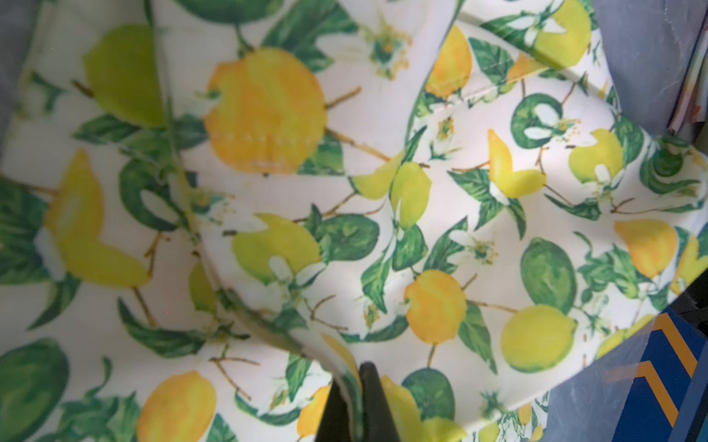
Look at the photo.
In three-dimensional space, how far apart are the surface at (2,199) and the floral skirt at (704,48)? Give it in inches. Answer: 19
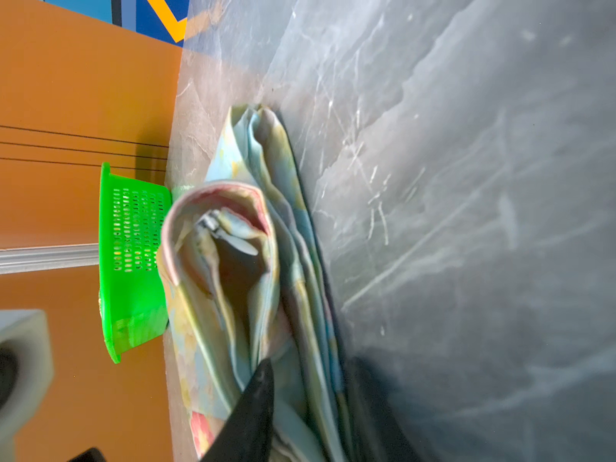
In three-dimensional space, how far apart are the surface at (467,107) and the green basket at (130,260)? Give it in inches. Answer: 17
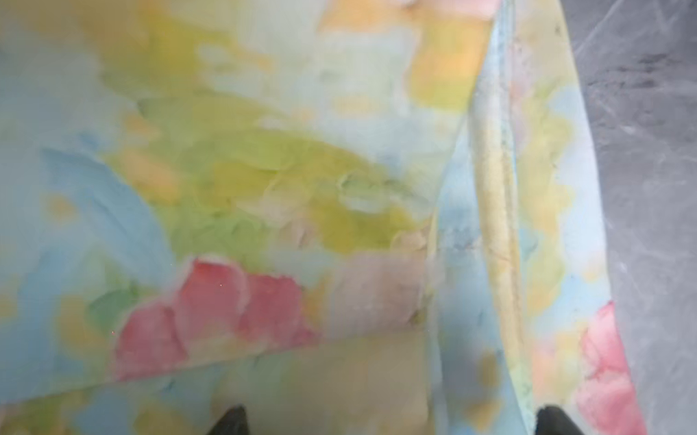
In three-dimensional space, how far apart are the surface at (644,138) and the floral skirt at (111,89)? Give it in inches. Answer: 5
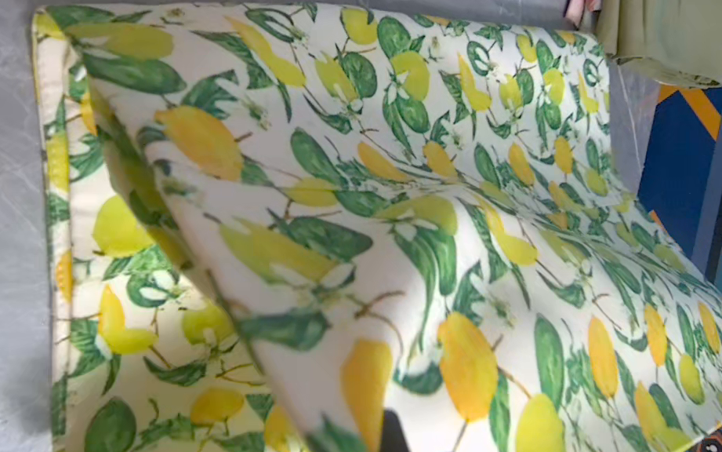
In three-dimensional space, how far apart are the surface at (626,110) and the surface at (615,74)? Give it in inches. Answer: 2
